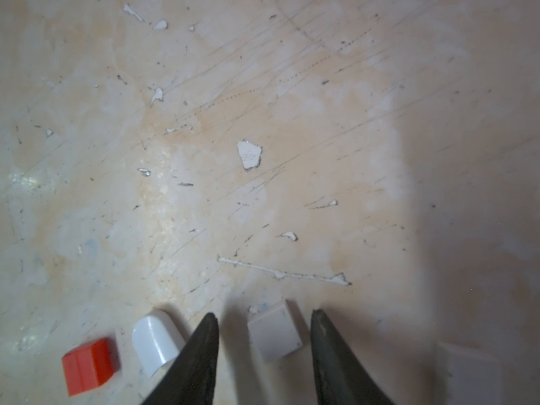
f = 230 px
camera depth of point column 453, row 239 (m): 0.10
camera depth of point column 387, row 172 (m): 0.10
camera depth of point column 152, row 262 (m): 0.11
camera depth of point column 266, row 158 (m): 0.11
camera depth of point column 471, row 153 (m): 0.10
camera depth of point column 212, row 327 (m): 0.09
